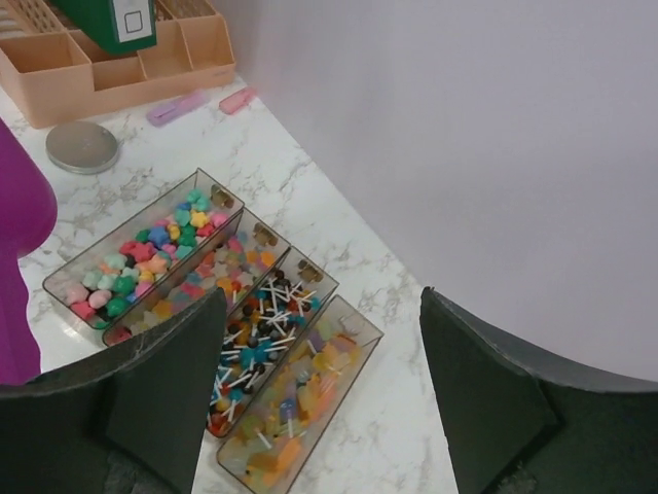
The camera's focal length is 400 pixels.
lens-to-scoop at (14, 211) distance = 7.3 inches.
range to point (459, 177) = 20.7 inches.
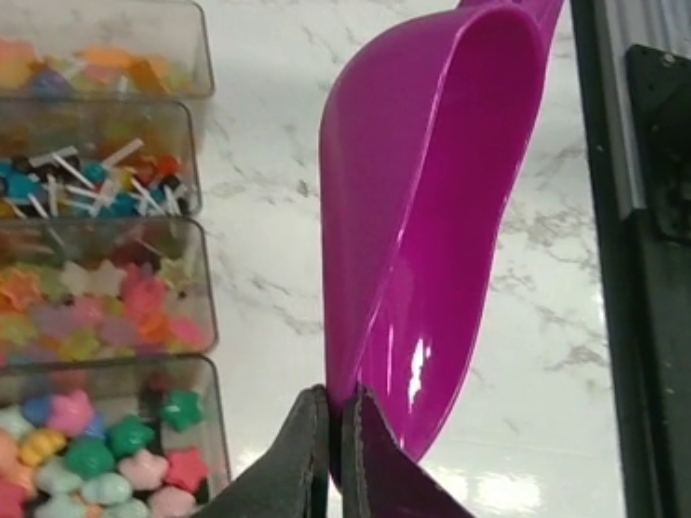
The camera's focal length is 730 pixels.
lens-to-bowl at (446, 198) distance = 7.6 inches.
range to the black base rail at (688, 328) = 21.2 inches.
